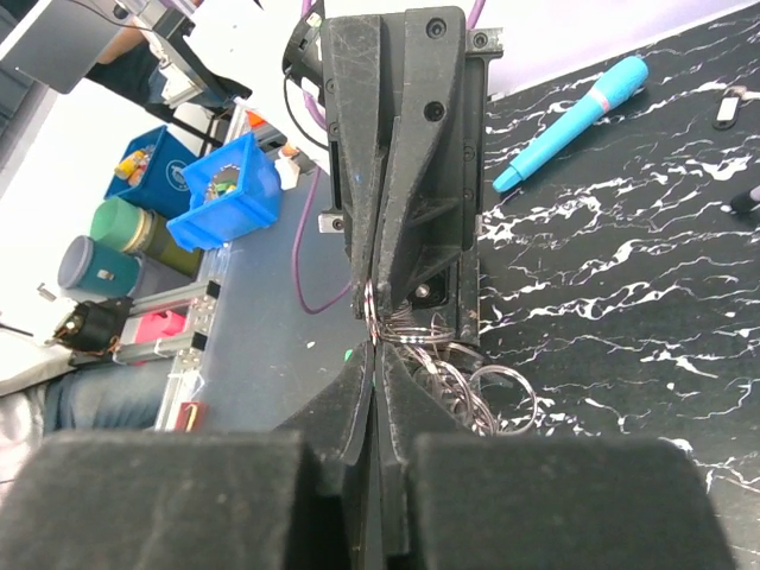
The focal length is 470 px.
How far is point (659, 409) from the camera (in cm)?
44.7
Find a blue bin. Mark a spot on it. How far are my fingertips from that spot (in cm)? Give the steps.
Where the fingertips would meet: pixel (375, 351), depth ≈ 14.9 cm
Blue bin: pixel (249, 208), depth ≈ 87.9 cm
Forward = object depth − fingertip depth = 87.9 − 14.9 = 73.0 cm
Right of the fingertips ≈ -24.5 cm
Down from the fingertips ≈ -17.3 cm
Straight-line distance = √(forward² + right² + down²) = √(73.0² + (-24.5)² + (-17.3)²) = 78.9 cm
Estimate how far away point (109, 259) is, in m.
2.059
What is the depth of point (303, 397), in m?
0.692
